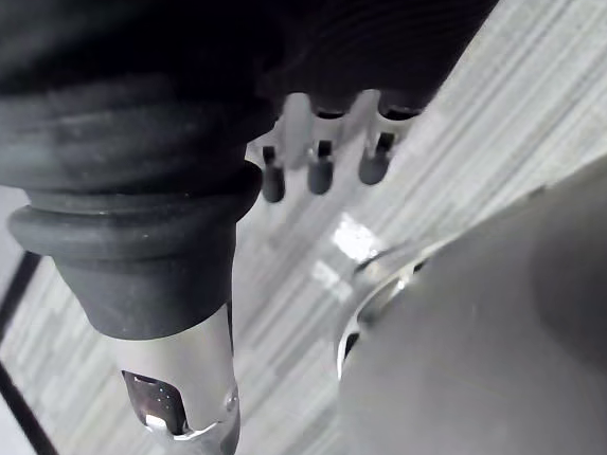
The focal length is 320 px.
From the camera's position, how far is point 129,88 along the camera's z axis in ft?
0.146

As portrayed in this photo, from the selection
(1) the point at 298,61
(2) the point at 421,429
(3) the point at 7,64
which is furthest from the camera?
(2) the point at 421,429

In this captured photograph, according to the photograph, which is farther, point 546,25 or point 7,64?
point 546,25

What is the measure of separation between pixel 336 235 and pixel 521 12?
0.459 m

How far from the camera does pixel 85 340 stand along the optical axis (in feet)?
2.719

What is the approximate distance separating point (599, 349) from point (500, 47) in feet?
1.849

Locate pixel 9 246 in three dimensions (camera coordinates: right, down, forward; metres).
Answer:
(-0.840, 0.053, 0.886)

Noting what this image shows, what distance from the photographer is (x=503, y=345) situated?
140mm

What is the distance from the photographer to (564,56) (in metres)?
0.492

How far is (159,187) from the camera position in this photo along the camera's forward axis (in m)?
0.052

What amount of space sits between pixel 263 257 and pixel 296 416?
319mm

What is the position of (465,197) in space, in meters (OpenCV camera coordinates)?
(0.266, -0.049, 0.534)

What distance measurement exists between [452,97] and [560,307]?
0.501 meters

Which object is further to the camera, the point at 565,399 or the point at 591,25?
the point at 591,25

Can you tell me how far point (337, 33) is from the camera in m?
0.071

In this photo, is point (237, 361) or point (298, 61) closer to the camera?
point (298, 61)

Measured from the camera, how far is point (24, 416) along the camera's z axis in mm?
918

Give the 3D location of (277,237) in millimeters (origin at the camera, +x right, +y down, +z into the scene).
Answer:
(-53, 21, 642)

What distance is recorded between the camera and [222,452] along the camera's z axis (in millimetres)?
84

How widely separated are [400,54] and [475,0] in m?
0.018

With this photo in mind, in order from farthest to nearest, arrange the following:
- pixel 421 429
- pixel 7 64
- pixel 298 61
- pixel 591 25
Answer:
1. pixel 591 25
2. pixel 421 429
3. pixel 298 61
4. pixel 7 64

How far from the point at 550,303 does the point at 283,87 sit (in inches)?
5.59

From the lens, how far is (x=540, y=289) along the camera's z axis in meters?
0.145
